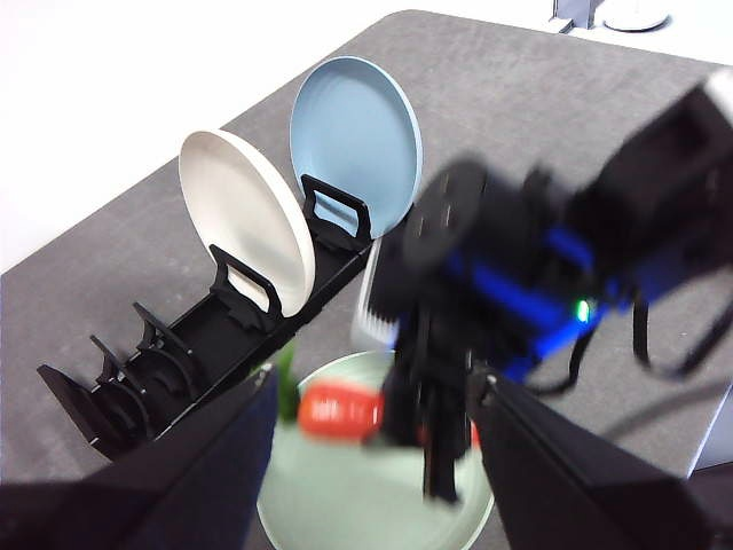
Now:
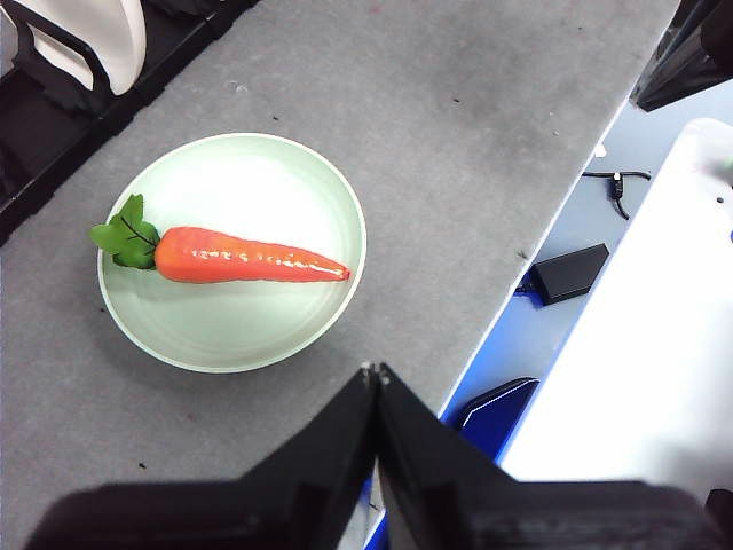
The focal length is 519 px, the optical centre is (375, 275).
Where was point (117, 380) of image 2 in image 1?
out of view
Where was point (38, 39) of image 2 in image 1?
[231, 274]
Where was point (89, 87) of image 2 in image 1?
[265, 310]
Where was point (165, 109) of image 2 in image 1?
[321, 326]
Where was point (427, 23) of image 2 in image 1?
hidden
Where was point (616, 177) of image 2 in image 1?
out of view
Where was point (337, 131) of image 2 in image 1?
hidden
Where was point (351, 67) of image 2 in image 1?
hidden
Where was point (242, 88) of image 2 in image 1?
hidden
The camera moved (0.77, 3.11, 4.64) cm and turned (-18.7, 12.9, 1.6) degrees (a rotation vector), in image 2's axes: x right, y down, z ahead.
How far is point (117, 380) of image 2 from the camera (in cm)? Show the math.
Match in image 1: out of view, so can't triangulate
Depth ~ 37.9 cm
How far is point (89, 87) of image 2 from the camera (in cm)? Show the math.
Match in image 1: (265, 310)
Lens distortion: small
With the camera's turn undone = (265, 310) rotated by (18.7, -12.9, -1.6) degrees = (126, 138)
Disparity in y = 138 - 87 = 51 px
Pixels from centre = 138 - 275 = -137 px
Depth = (focal length * move down - pixels from centre * move ahead) / disparity = (519 * 3.11 - (-137) * 4.64) / 51 = (1614.09 - (-635.68)) / 51 = 2249.77 / 51 = 44.1 cm
